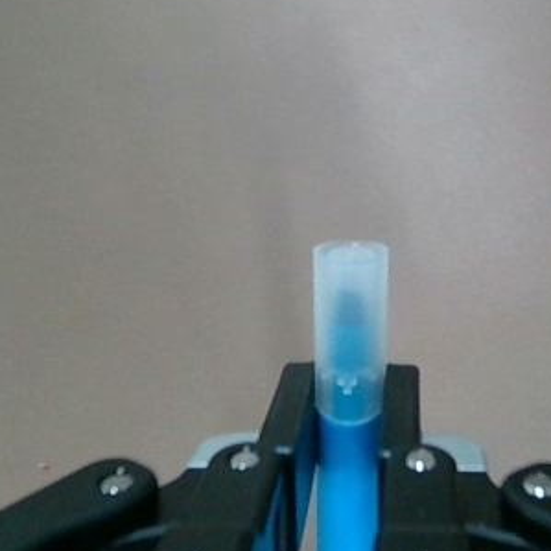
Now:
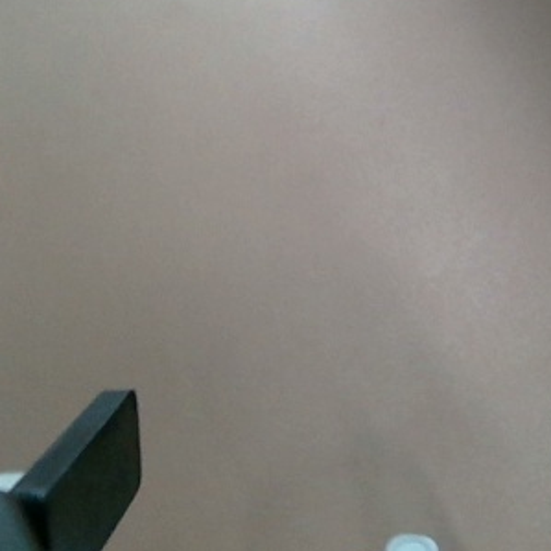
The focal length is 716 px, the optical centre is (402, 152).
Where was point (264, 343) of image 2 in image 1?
[250, 231]
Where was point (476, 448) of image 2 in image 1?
[470, 389]
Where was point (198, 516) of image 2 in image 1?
[165, 407]
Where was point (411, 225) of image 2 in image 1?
[432, 124]
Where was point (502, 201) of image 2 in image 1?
[539, 116]
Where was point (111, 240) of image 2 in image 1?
[76, 71]
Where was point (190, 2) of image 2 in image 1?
out of view
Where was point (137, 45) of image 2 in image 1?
out of view
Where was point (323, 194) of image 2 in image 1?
[333, 63]
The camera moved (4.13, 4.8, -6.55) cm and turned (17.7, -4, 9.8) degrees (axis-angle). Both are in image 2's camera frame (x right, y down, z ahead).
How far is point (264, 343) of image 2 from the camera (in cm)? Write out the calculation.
Same point in image 1: (250, 231)
Lens distortion: small
With the camera's turn undone = (250, 231) rotated by (-17.7, 4, -9.8) degrees = (327, 491)
Parallax in y = 491 - 343 = 148 px
Pixels from centre = 491 - 152 = 339 px
Depth = (focal length * move down - pixels from centre * move ahead) / parallax = (716 * 4.8 - 339 * (-6.55)) / 148 = (3436.8 - (-2220.45)) / 148 = 5657.25 / 148 = 38.2 cm
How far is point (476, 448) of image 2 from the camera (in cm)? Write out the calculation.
Same point in image 1: (470, 389)
Lens distortion: small
With the camera's turn undone = (470, 389) rotated by (-17.7, 4, -9.8) degrees = (605, 652)
Parallax in y = 652 - 448 = 204 px
Pixels from centre = 652 - 152 = 500 px
Depth = (focal length * move down - pixels from centre * move ahead) / parallax = (716 * 4.8 - 500 * (-6.55)) / 204 = (3436.8 - (-3275)) / 204 = 6711.8 / 204 = 32.9 cm
